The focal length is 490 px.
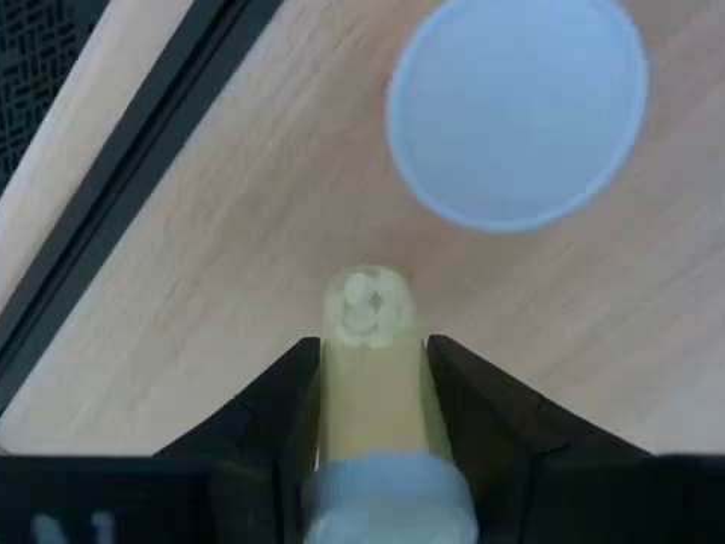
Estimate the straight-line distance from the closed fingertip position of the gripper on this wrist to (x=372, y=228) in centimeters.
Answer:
3.0

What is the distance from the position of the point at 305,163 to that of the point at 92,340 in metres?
0.08

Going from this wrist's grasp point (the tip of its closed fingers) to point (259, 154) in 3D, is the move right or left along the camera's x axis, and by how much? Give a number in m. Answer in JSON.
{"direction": "left", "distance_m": 0.026}

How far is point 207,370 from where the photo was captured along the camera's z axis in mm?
135

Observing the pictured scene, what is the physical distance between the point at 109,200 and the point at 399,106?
12.0 cm

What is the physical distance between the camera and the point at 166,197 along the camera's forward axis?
11.7cm

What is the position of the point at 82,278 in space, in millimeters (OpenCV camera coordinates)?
(-84, 2, 140)

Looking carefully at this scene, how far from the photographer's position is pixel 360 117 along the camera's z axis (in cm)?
10.8

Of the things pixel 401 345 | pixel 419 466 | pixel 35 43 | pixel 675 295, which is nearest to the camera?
pixel 419 466

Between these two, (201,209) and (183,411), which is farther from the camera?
(183,411)

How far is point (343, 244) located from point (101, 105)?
93mm

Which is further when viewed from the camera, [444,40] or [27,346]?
[27,346]

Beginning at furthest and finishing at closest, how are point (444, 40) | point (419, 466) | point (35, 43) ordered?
point (35, 43) > point (419, 466) > point (444, 40)

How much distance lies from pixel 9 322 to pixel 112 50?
99 mm

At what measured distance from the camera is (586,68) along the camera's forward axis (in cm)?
4.9

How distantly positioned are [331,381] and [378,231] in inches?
1.61

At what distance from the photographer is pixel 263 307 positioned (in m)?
0.13

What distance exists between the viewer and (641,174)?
11.2 centimetres

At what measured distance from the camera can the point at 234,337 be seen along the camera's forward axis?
0.429 ft

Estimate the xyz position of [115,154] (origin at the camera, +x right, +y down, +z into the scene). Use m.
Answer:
(-0.072, -0.034, 0.136)

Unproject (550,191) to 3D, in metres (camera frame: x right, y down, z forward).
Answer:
(0.020, -0.009, 0.054)

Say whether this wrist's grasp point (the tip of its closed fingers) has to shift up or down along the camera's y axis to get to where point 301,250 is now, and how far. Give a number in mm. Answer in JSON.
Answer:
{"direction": "up", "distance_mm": 24}

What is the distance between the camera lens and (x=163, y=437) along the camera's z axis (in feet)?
0.48

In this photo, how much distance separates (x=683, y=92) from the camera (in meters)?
0.11

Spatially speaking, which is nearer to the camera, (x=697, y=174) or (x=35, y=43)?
(x=697, y=174)

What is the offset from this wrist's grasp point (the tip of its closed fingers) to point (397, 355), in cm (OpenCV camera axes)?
(0.5, -0.3, -1.3)

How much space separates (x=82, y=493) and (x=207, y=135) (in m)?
0.09
